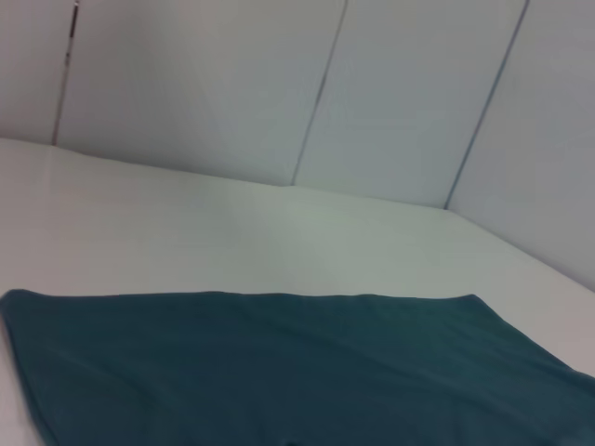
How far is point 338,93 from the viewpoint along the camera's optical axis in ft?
3.20

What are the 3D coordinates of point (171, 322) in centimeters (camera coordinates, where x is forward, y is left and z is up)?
(46.1, 9.7, -7.8)

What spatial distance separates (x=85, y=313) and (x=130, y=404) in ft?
0.36

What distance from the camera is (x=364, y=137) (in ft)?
3.41

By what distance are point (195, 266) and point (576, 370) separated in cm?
41.9

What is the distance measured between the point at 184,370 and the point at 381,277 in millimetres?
356

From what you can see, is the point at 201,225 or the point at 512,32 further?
the point at 512,32

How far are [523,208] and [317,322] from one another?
0.68 metres

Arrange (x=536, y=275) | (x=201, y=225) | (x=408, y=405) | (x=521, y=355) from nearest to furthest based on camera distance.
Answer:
(x=408, y=405) → (x=521, y=355) → (x=201, y=225) → (x=536, y=275)

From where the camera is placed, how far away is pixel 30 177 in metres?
0.68

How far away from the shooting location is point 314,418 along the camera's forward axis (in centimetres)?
39.6

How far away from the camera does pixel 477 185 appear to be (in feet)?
3.81

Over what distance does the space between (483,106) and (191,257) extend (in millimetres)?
792

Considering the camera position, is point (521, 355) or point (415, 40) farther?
point (415, 40)

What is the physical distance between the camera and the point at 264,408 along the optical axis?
39.2 centimetres

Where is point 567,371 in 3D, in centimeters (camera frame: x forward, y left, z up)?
(58.7, -28.3, -14.8)

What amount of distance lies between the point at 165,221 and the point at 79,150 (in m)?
0.25

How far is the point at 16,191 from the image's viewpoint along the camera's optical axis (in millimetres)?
628

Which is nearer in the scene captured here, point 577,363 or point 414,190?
point 577,363

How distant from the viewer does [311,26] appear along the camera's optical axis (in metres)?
0.90

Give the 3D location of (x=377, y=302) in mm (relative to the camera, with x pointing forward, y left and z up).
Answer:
(623, -95, -83)

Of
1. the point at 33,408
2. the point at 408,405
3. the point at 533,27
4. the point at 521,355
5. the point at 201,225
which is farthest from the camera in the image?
the point at 533,27

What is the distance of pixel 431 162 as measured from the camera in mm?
1146
